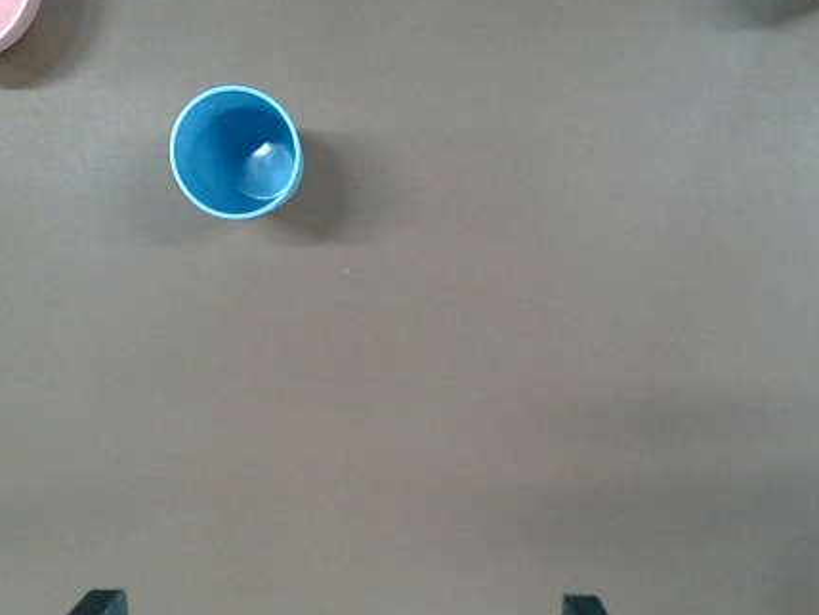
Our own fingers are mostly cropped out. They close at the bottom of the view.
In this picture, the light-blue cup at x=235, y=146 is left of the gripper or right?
left
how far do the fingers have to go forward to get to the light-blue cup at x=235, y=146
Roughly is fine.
15 inches
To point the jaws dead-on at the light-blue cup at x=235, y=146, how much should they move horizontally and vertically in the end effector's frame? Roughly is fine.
4 inches to the left, then 6 inches up
